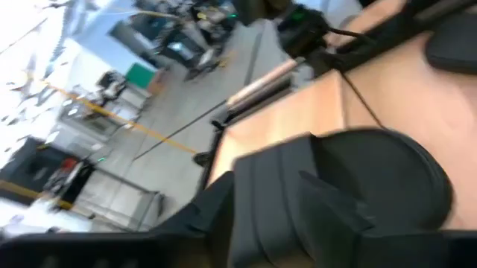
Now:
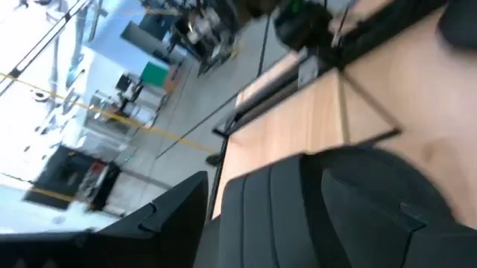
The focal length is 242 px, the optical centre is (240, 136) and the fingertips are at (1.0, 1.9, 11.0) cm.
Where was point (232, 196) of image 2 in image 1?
[241, 171]
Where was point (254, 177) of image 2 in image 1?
[263, 155]
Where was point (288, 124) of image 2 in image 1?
[289, 116]
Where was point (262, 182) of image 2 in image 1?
[274, 160]
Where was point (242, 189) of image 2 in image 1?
[251, 165]
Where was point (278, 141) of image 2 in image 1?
[278, 131]
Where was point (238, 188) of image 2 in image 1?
[247, 165]
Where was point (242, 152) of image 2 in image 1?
[238, 144]
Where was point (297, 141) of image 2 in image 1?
[301, 131]
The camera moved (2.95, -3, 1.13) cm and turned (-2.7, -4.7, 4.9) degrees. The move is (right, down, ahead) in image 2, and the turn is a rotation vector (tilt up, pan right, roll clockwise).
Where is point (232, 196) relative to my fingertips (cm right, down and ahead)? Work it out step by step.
Match in image 1: (241, 171)
Lens distortion: small
Without the rotation = (241, 171) rotated by (2.7, 4.7, -4.9) degrees = (263, 158)
Disparity in y = 158 − 196 = -38 px
Pixels from centre = 158 − 136 = 22 px
Depth = (focal length × move down − pixels from centre × move ahead) ÷ disparity = (242 × (-3) − 22 × 1.13) ÷ (-38) = (-726 − 24.86) ÷ (-38) = -750.86 ÷ (-38) = 19.8 cm
Right of the camera = (x − centre x) × depth ÷ focal length = (232 − 240) × 19.8 ÷ 242 = -0.7 cm
Down from the camera = (y − centre y) × depth ÷ focal length = (196 − 136) × 19.8 ÷ 242 = 4.9 cm
From the fingertips = (right, down, depth) − fingertips = (-0.7, 4.9, 19.8) − (1.0, 1.9, 11.0) = (-1.7, 3.0, 8.8) cm
Between the fingers? no
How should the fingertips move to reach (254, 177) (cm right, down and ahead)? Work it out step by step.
Match in image 1: (263, 155)
Lens distortion: small
Without the rotation = (263, 155) rotated by (2.7, 4.7, -4.9) degrees = (284, 141)
Disparity in y = 141 − 177 = -36 px
Pixels from centre = 141 − 136 = 5 px
Depth = (focal length × move down − pixels from centre × move ahead) ÷ disparity = (242 × (-3) − 5 × 1.13) ÷ (-36) = (-726 − 5.65) ÷ (-36) = -731.65 ÷ (-36) = 20.3 cm
Right of the camera = (x − centre x) × depth ÷ focal length = (254 − 240) × 20.3 ÷ 242 = 1.2 cm
Down from the camera = (y − centre y) × depth ÷ focal length = (177 − 136) × 20.3 ÷ 242 = 3.4 cm
From the fingertips = (right, down, depth) − fingertips = (1.2, 3.4, 20.3) − (1.0, 1.9, 11.0) = (0.2, 1.5, 9.3) cm
Between the fingers? no
